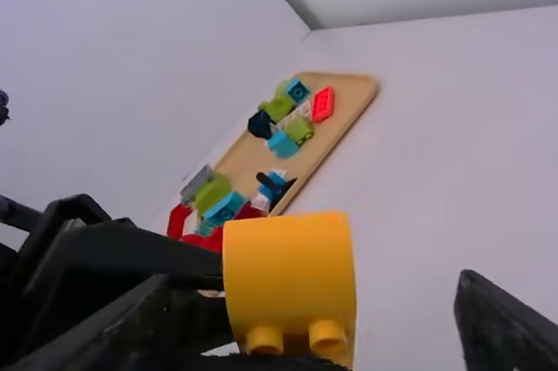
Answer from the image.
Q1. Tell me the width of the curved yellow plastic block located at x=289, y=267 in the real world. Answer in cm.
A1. Close to 3 cm.

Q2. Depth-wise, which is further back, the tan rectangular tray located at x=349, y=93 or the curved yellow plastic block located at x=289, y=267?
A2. The more distant is the tan rectangular tray.

